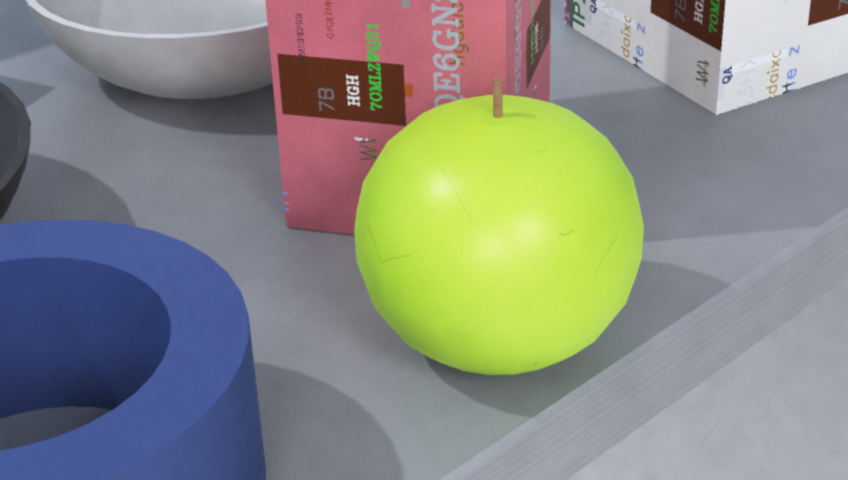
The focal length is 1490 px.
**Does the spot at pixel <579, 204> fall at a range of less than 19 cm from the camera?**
No

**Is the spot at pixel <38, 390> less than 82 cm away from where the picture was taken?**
Yes

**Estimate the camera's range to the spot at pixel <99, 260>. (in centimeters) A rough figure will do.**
38 cm

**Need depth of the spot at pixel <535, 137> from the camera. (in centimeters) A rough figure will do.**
38 cm

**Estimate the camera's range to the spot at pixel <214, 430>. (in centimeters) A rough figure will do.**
33 cm

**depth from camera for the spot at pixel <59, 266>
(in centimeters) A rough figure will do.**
38 cm

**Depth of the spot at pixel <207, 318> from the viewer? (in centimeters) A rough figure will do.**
35 cm

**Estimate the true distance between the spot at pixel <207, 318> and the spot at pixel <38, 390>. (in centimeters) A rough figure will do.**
7 cm

